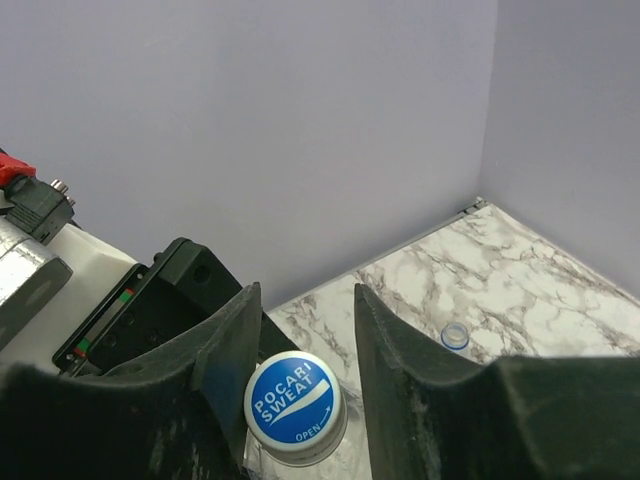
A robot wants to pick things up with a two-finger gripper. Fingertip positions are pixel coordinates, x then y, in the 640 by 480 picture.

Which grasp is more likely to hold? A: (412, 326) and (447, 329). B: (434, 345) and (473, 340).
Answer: B

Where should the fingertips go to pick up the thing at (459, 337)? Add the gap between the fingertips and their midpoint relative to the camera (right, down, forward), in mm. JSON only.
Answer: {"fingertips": [[435, 343], [472, 344]], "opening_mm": 58, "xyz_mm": [213, 164, 635]}

